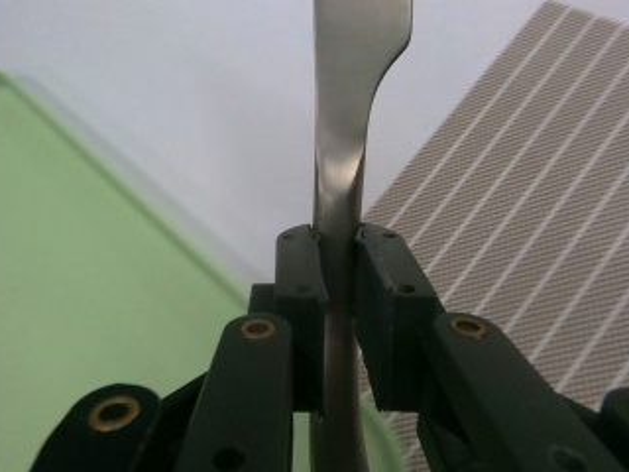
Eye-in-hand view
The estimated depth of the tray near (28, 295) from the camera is twenty-two centimetres.
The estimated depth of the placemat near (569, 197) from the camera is nineteen centimetres.
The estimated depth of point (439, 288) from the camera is eighteen centimetres.
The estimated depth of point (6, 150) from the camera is twenty-seven centimetres.
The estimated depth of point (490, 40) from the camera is twenty-two centimetres.
